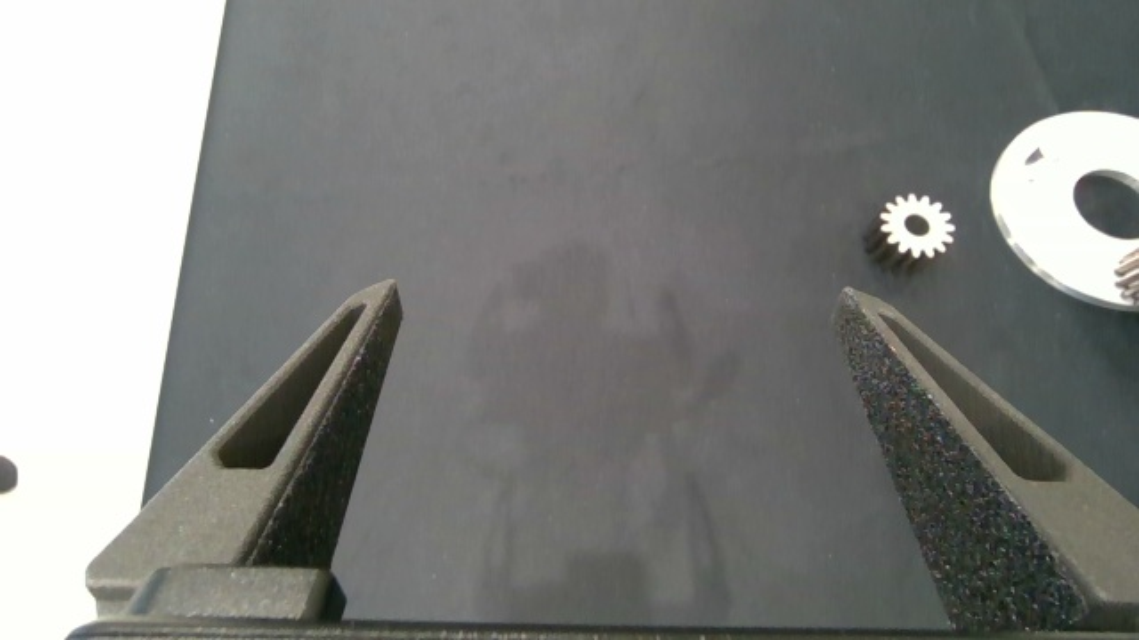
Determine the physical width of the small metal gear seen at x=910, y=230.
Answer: Around 4.0 centimeters, I'd say.
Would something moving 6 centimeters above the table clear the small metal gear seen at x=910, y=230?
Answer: yes
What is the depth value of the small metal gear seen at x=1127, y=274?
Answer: It's 34.1 centimeters away.
